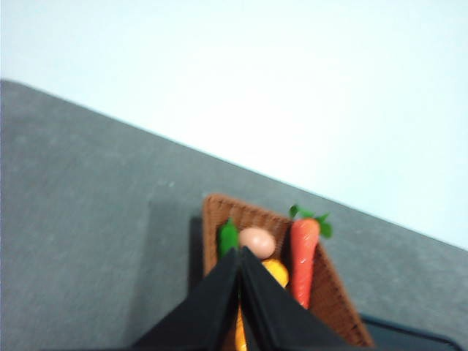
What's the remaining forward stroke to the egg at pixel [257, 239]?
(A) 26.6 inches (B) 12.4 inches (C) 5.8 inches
(B) 12.4 inches
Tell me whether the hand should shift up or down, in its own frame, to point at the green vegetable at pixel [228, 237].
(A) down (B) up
(A) down
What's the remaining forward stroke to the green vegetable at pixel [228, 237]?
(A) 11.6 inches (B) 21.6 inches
(A) 11.6 inches
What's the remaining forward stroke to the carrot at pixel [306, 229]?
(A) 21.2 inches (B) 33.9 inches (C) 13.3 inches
(C) 13.3 inches
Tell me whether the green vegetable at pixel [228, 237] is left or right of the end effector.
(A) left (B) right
(A) left
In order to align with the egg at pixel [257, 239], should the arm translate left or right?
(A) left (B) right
(B) right
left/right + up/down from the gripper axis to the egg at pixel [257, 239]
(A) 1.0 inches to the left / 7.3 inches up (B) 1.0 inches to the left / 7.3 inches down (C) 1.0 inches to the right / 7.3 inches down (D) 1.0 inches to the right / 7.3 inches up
(C) 1.0 inches to the right / 7.3 inches down
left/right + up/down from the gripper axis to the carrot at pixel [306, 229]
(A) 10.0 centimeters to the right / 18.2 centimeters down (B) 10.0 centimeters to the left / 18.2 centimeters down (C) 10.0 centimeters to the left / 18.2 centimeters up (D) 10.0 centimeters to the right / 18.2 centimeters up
(A) 10.0 centimeters to the right / 18.2 centimeters down
